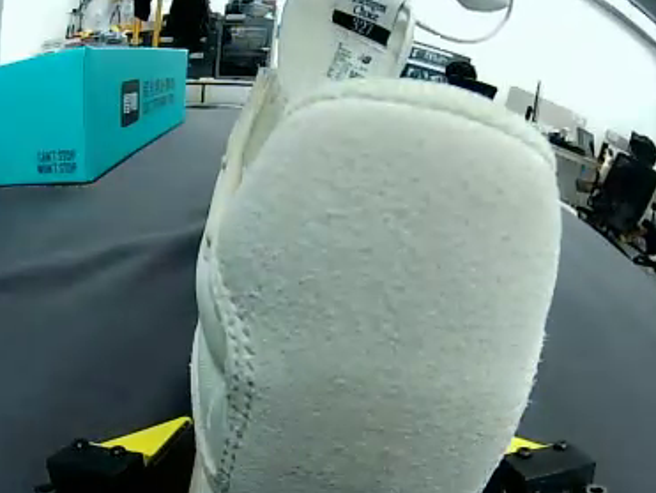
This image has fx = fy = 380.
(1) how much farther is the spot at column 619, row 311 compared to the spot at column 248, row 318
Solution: Something like 8.0 inches.
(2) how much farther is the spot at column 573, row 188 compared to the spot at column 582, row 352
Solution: Something like 111.6 inches.
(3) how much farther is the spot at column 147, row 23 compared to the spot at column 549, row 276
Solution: Something like 78.1 inches.
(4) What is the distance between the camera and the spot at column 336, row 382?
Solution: It's roughly 1.9 inches from the lens.
